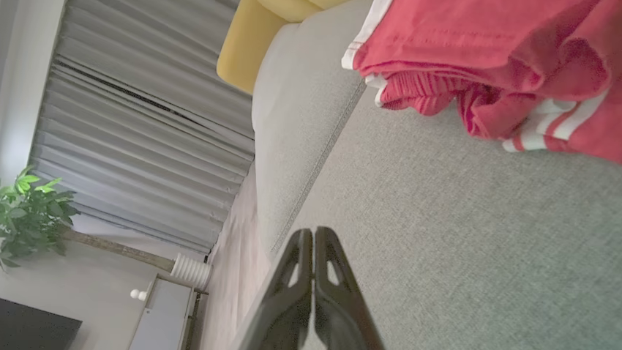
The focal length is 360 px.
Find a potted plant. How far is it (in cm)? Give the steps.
Position in the image: (31, 211)
Edges: (18, 176), (37, 252)
Size in the image = sqrt((37 - 18)^2 + (252 - 176)^2) = 78 px
True size ≈ 69.7 cm
Distance from the camera = focal length * true size / size in the image = 360 * 69.7 / 78 = 321.7 cm
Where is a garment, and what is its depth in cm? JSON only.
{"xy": [522, 36], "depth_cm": 12.2}
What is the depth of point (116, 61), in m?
3.379
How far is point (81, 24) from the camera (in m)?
3.217
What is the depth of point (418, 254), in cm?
20.6
